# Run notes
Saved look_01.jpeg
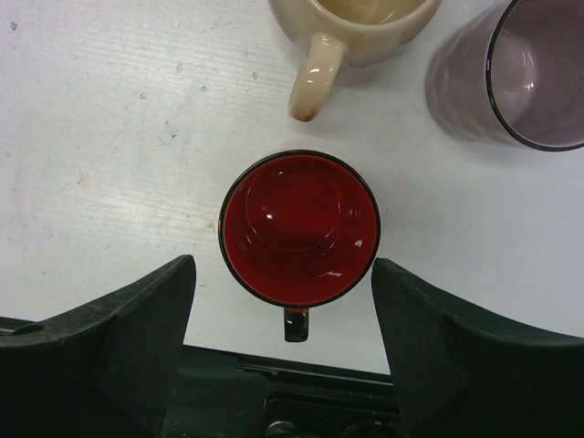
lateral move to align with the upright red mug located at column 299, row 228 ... Right by 0.010 metres
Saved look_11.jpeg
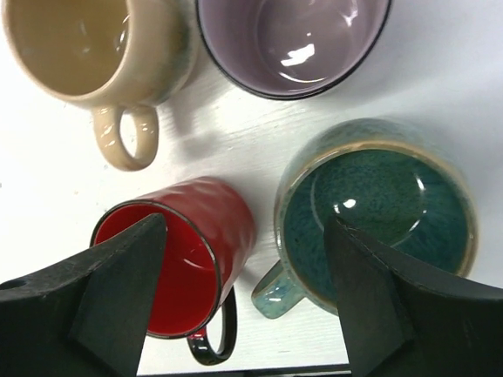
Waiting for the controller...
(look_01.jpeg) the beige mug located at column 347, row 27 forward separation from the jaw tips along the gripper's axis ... 0.096 metres
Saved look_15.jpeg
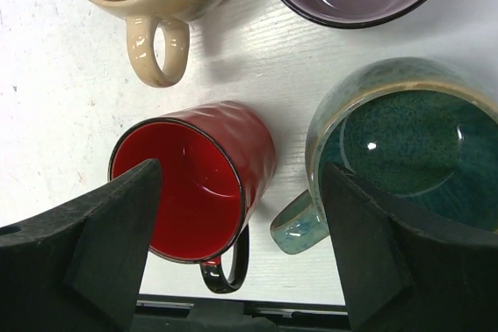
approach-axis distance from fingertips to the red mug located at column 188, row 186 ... 0.056 metres
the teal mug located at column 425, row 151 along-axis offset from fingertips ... 0.046 metres
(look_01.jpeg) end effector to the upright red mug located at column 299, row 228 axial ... 0.089 metres
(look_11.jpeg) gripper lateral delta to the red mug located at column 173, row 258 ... Left by 0.060 metres
